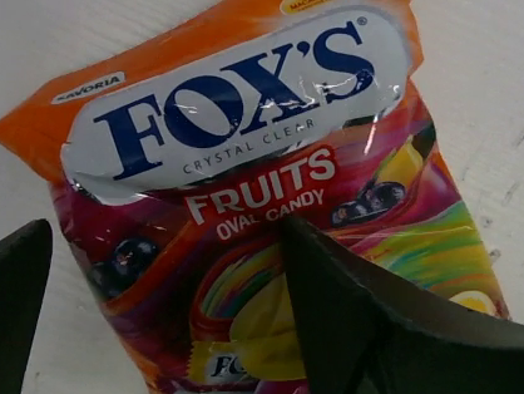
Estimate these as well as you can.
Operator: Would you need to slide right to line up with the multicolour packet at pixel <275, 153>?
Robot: yes
